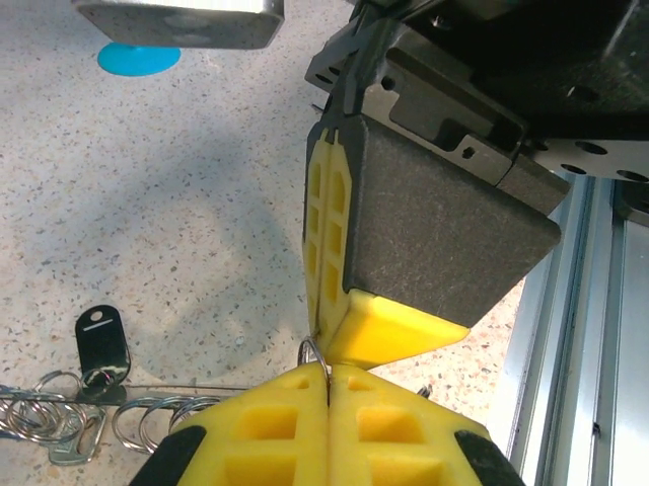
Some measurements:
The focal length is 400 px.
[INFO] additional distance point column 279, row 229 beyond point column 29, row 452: 8.5 cm
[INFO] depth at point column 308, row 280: 12.3 cm
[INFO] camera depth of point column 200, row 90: 34.7 cm
